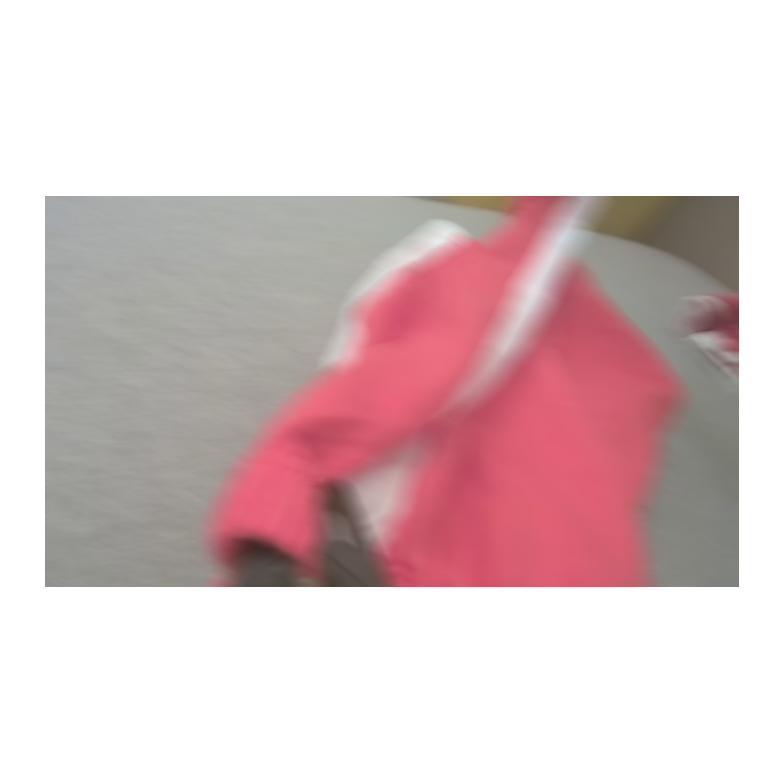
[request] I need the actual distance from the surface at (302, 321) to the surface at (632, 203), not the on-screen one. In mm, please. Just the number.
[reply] 652
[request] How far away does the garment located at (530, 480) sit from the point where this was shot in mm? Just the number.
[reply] 173
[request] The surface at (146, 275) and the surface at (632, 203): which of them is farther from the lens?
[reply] surface at (632, 203)
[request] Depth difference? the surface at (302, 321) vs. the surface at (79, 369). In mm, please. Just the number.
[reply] 68
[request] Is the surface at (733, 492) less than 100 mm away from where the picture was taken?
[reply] no
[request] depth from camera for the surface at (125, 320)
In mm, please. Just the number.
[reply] 179
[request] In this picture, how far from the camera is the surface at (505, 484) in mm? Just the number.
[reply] 169
